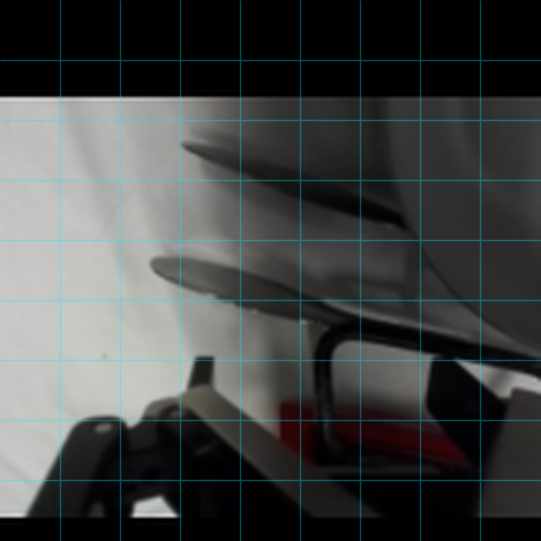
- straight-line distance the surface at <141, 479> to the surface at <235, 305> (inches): 4.2
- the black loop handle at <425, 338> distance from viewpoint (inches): 7.0
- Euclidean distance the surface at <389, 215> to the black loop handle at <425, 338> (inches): 2.2
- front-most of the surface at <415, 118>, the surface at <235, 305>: surface at <415, 118>
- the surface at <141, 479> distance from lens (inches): 3.8
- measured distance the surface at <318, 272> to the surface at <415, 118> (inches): 2.8
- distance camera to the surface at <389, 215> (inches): 7.1
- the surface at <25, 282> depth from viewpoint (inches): 7.9
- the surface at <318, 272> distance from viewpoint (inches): 7.6
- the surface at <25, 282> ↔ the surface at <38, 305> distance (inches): 0.5
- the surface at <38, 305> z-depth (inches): 8.0
